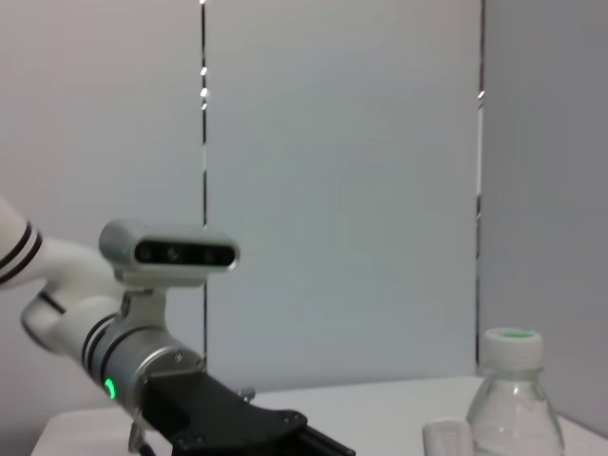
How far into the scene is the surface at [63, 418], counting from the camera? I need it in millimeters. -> About 705 mm
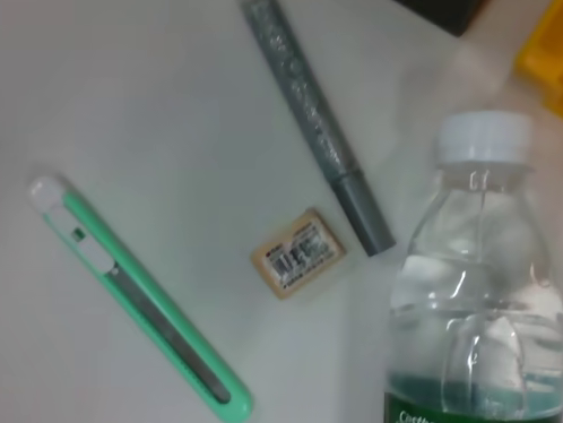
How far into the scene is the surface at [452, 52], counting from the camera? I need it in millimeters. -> About 266 mm
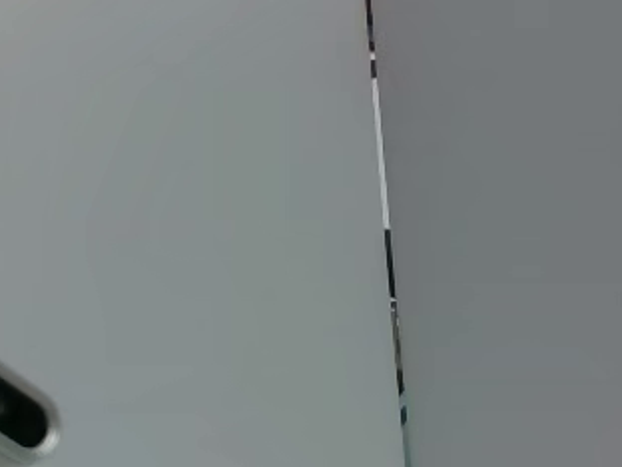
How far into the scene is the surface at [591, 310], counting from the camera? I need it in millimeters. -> About 706 mm
